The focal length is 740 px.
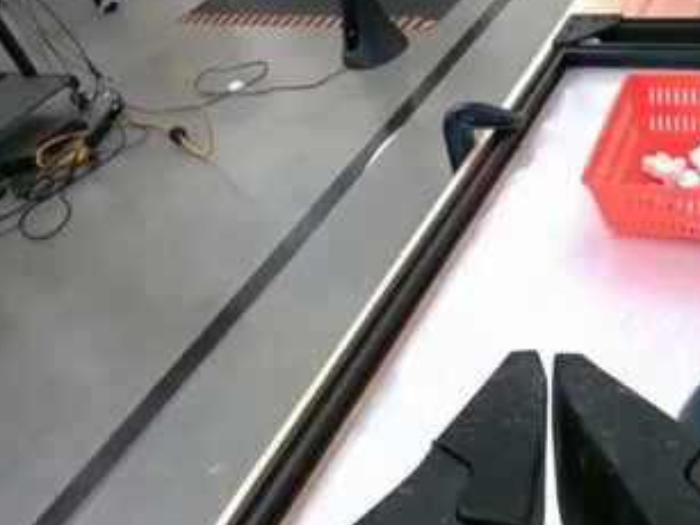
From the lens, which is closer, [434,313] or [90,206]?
[434,313]

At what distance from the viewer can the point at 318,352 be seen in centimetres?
181.5

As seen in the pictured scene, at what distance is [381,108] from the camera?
2637 mm

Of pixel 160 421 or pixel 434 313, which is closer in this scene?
pixel 434 313

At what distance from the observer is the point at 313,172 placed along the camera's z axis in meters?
2.457

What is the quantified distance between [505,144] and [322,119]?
82.29 inches

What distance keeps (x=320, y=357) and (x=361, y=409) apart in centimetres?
130.6

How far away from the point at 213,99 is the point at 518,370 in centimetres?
311.7

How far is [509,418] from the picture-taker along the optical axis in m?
0.080

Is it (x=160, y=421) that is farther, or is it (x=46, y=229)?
(x=46, y=229)

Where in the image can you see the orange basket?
(673, 158)

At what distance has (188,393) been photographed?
187.5 cm

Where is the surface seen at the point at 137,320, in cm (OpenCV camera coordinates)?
(-56.8, 16.0, 215.9)

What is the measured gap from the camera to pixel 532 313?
513mm

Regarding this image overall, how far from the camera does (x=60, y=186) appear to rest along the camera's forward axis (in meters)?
2.909

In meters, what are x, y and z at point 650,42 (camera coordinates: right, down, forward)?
(0.317, -0.233, 0.737)

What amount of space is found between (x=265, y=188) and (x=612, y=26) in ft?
5.905

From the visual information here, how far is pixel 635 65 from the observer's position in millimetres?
702
